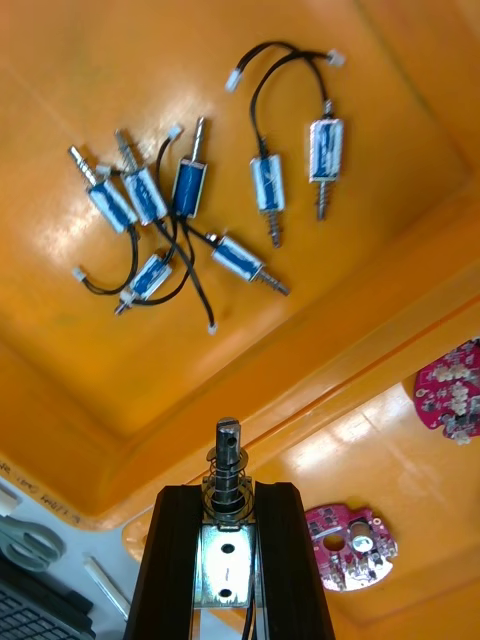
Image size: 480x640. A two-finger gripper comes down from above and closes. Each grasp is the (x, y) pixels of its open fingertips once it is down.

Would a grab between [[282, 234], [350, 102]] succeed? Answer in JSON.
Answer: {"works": false, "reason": "blocked"}

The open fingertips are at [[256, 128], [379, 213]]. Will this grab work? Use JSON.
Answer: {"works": false, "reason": "blocked"}

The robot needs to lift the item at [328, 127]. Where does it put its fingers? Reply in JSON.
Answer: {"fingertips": [[308, 245], [331, 86]]}

